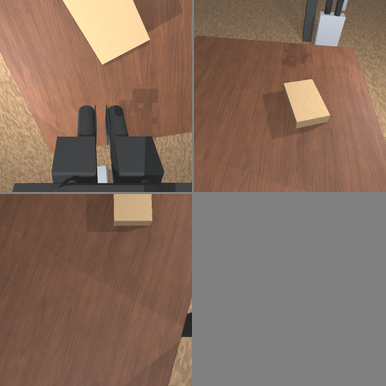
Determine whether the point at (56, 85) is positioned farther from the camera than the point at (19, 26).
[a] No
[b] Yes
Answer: b
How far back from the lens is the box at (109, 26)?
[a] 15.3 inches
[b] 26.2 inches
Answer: a
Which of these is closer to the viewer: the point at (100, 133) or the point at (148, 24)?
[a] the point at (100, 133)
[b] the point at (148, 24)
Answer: b
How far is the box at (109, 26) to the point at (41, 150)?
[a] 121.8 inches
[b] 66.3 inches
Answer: b
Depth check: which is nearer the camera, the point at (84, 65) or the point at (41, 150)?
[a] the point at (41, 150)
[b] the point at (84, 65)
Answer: b
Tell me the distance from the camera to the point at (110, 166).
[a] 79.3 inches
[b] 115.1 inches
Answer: a
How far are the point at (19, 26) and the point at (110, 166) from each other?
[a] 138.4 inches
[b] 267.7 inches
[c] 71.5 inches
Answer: c
